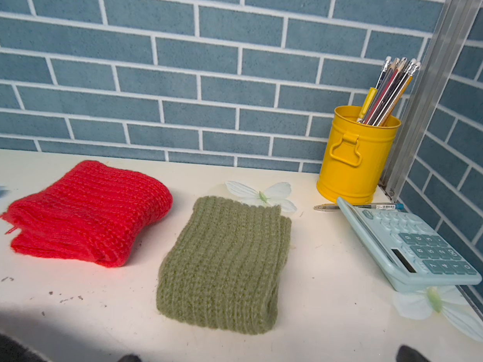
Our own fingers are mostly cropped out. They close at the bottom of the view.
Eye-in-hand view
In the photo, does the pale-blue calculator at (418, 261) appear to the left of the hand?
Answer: no
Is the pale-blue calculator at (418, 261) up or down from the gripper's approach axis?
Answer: down
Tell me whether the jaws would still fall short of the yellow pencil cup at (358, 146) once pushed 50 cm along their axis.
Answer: no
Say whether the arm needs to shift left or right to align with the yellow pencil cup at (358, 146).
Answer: right
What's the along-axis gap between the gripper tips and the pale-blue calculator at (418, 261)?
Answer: 17.6 cm
